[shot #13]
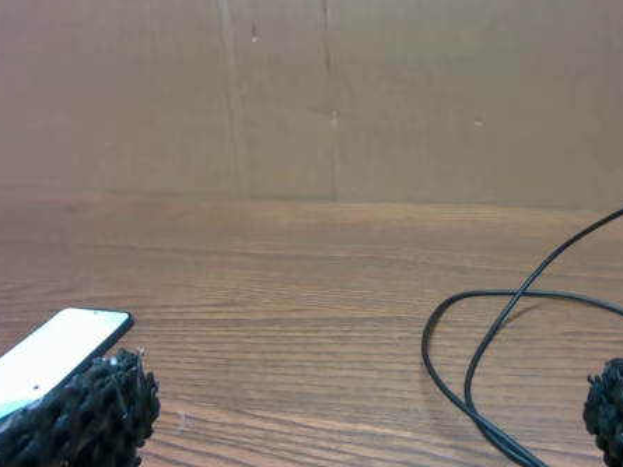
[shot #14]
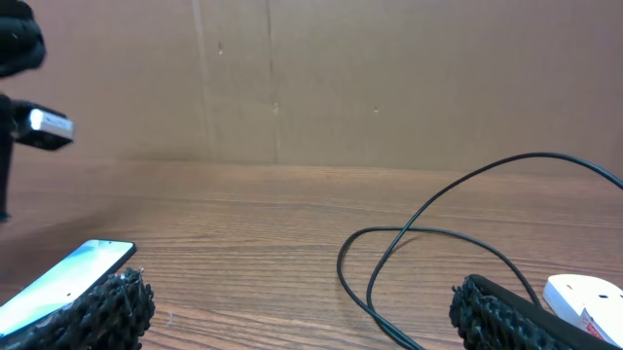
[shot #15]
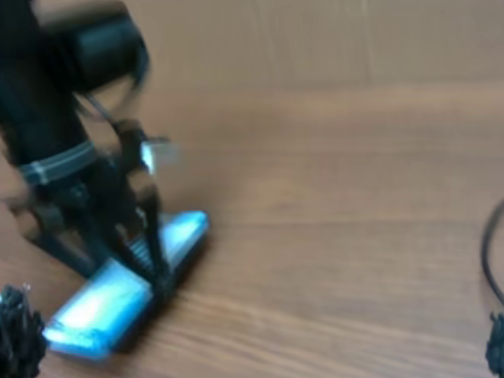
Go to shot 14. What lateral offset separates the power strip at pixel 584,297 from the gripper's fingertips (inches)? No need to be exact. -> Right by 10 inches.
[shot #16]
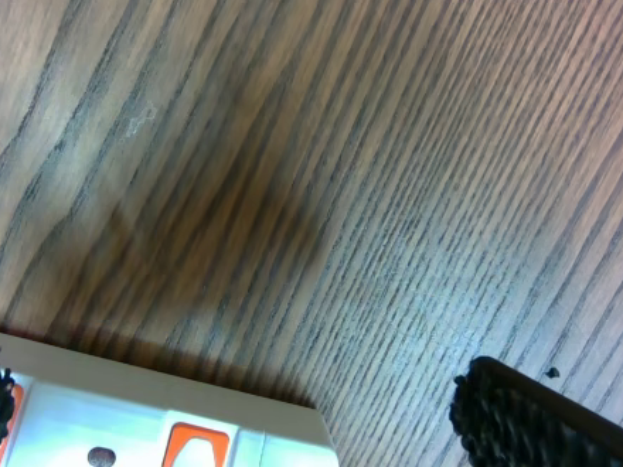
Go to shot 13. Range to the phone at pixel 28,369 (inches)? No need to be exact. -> Approximately 14 inches.
